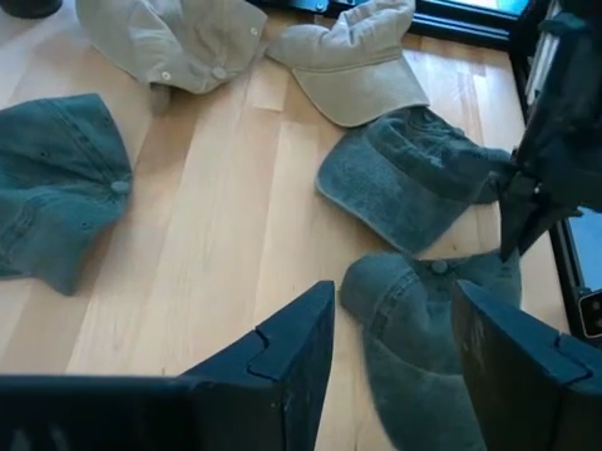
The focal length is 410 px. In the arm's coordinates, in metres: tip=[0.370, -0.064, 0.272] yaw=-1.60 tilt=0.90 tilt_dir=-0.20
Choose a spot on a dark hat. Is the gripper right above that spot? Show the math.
Dark hat: at (389, 176)
Going straight down, the gripper lands at: (300, 417)
Offset right in the image ≈ 0.074 m
Offset up in the image ≈ 0.229 m
Image right, in the arm's axes = (cos(yaw), sin(yaw)) = (cos(-1.60), sin(-1.60)) = (-0.029, -1.000)
Image up, in the arm's axes = (-sin(yaw), cos(yaw)) = (1.000, -0.029)
Move = offset right × image right + offset up × image up = 0.074 × (-0.029, -1.000) + 0.229 × (1.000, -0.029) = (0.227, -0.081) m
Goal = tip + move = (0.370, -0.064) + (0.227, -0.081) = (0.597, -0.145) m
Length of the move = √(0.227² + (-0.081)²) = 0.241 m
Lined up (within 0.02 m)? 0.241 ≥ 0.02, so no
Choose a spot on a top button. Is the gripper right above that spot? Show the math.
Top button: at (439, 264)
Going straight down, the gripper lands at: (300, 417)
Offset right in the image ≈ 0.130 m
Offset up in the image ≈ 0.141 m
Image right, in the arm's axes = (cos(yaw), sin(yaw)) = (cos(-1.60), sin(-1.60)) = (-0.029, -1.000)
Image up, in the arm's axes = (-sin(yaw), cos(yaw)) = (1.000, -0.029)
Move = offset right × image right + offset up × image up = 0.130 × (-0.029, -1.000) + 0.141 × (1.000, -0.029) = (0.137, -0.134) m
Goal = tip + move = (0.370, -0.064) + (0.137, -0.134) = (0.507, -0.198) m
Length of the move = √(0.137² + (-0.134)²) = 0.192 m
Lined up (within 0.02 m)? 0.192 ≥ 0.02, so no
